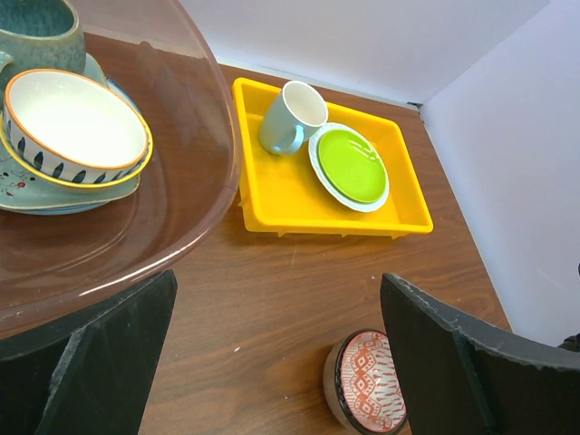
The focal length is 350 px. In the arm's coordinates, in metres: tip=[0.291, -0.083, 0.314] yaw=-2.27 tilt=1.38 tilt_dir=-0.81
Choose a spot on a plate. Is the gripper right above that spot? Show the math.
Plate: at (35, 197)
Going straight down, the gripper lands at: (144, 362)
Error right in the picture ≈ -0.133 m
Error up in the picture ≈ 0.125 m
Picture right, in the arm's axes = (cos(yaw), sin(yaw)) = (cos(-2.27), sin(-2.27)) = (-0.644, -0.765)
Picture up, in the arm's axes = (-sin(yaw), cos(yaw)) = (0.765, -0.644)
Move = error right · picture right + error up · picture up = -0.133 · (-0.644, -0.765) + 0.125 · (0.765, -0.644) = (0.181, 0.021) m
Target = tip + move = (0.291, -0.083) + (0.181, 0.021) = (0.472, -0.062) m
Distance to move = √(0.181² + 0.021²) = 0.182 m
Lined up (within 0.02 m)? 0.182 ≥ 0.02, so no
